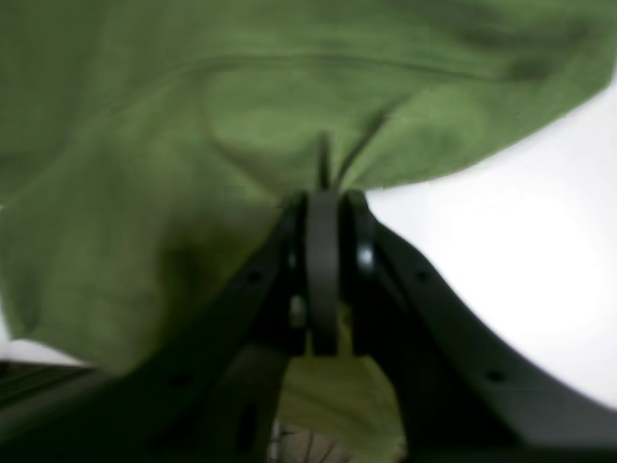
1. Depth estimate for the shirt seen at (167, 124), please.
159 mm
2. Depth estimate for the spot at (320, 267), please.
91 mm
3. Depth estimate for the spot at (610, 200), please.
159 mm
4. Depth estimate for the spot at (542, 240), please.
165 mm
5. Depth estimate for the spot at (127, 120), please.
162 mm
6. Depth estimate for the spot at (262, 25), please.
167 mm
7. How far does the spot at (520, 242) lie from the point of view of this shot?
165 mm
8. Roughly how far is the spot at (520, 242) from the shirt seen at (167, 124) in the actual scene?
157 mm
